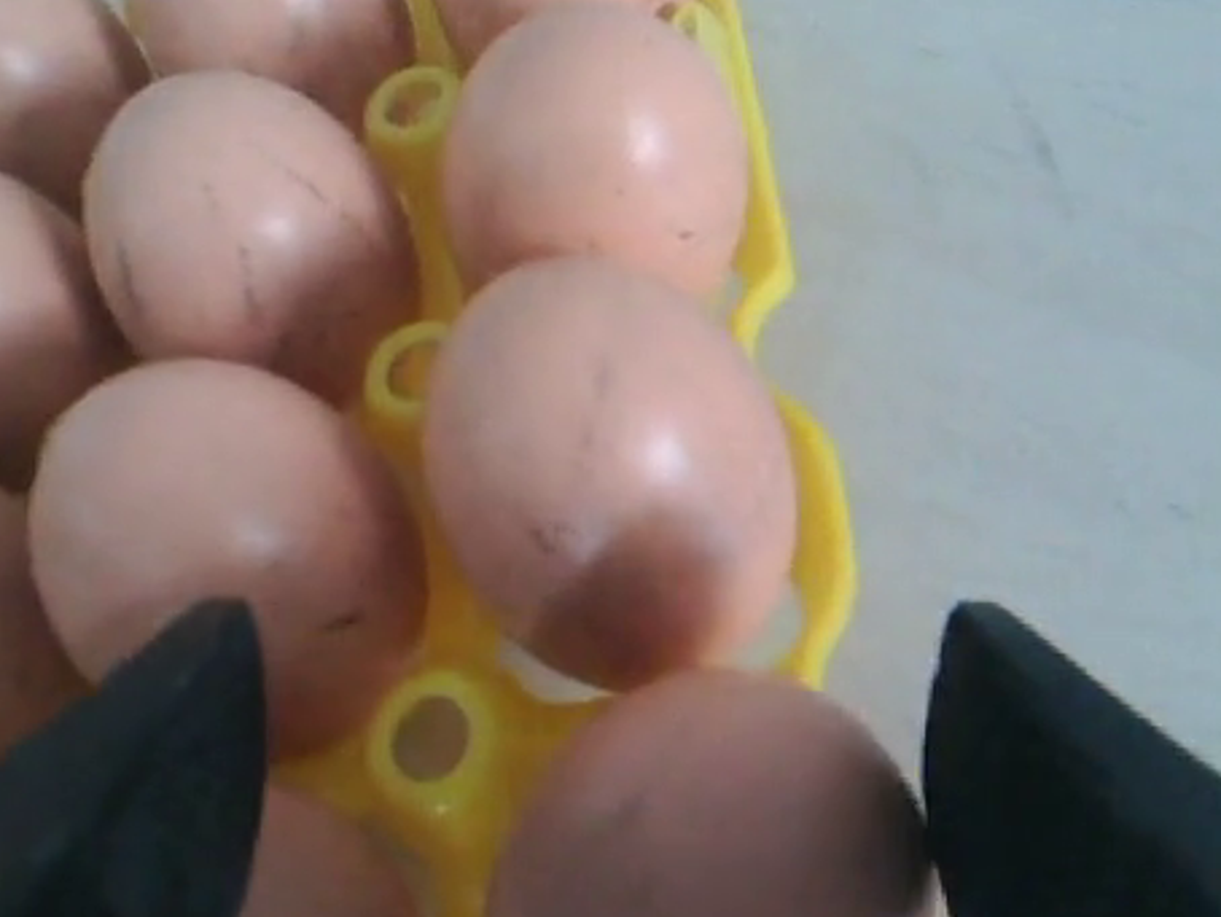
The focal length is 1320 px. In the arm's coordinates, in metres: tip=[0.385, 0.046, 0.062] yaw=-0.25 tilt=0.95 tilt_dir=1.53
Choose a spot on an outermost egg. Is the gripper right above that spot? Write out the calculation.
Outermost egg: pixel (695, 867)
Going straight down, the gripper lands at: (607, 696)
Error right in the picture ~ 0.009 m
Error up in the picture ~ -0.016 m
Picture right, in the arm's axes = (cos(yaw), sin(yaw)) = (cos(-0.25), sin(-0.25)) = (0.969, -0.247)
Picture up, in the arm's axes = (-sin(yaw), cos(yaw)) = (0.247, 0.969)
Move = error right * picture right + error up * picture up = 0.009 * (0.969, -0.247) + (-0.016) * (0.247, 0.969) = (0.005, -0.018) m
New position = tip + move = (0.385, 0.046) + (0.005, -0.018) = (0.390, 0.028) m
Length of the move = sqrt(0.005**2 + (-0.018)**2) = 0.019 m
Lined up (within 0.02 m)? 0.019 < 0.02, so yes
